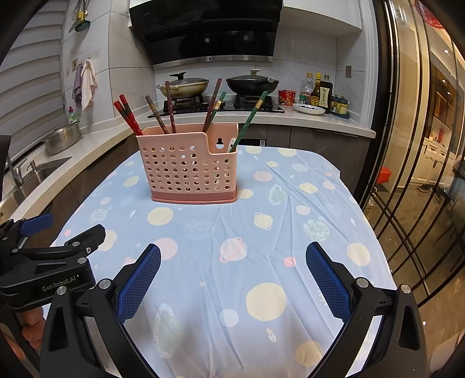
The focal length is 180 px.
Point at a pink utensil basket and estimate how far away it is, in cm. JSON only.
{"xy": [188, 166], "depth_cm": 31.1}
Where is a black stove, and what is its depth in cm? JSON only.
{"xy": [188, 105], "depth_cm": 99.8}
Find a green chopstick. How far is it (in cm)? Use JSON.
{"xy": [221, 97], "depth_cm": 30.4}
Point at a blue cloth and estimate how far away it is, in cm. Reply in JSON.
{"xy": [233, 302], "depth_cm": 20.0}
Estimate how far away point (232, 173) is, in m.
0.33
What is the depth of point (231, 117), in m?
0.79
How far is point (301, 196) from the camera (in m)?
0.38
